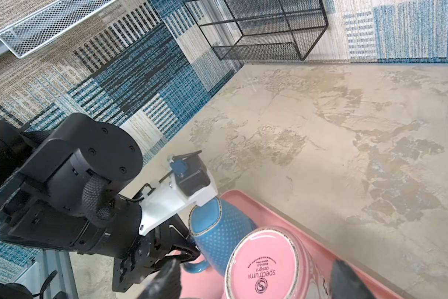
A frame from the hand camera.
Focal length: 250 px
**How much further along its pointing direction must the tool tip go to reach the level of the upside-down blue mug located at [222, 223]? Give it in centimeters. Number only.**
16.6

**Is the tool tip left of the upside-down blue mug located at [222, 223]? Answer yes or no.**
No

